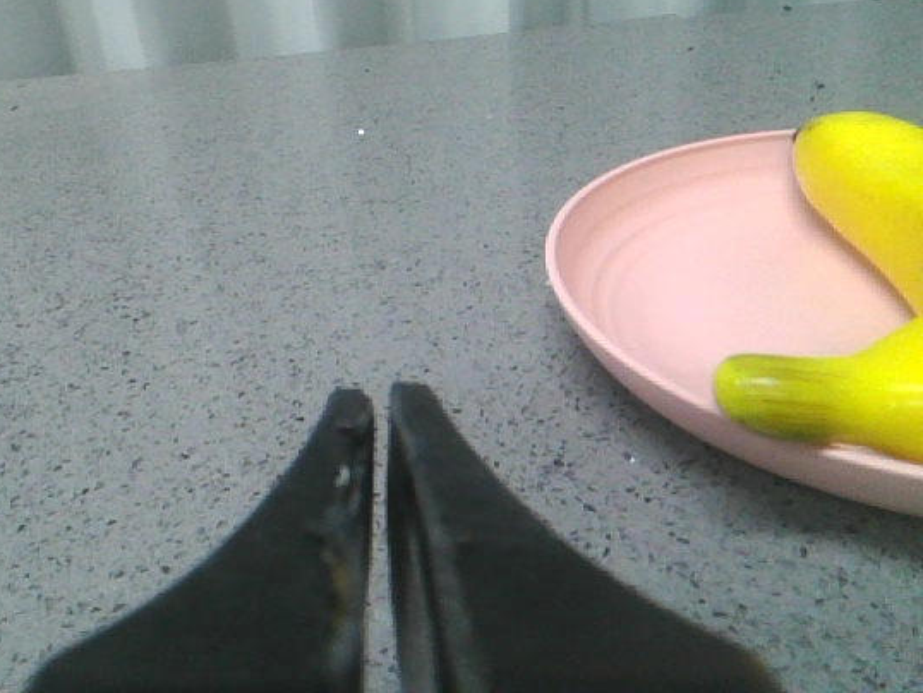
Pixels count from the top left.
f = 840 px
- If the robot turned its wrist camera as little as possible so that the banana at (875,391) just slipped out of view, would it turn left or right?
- Left.
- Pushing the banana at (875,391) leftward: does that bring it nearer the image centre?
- Yes.
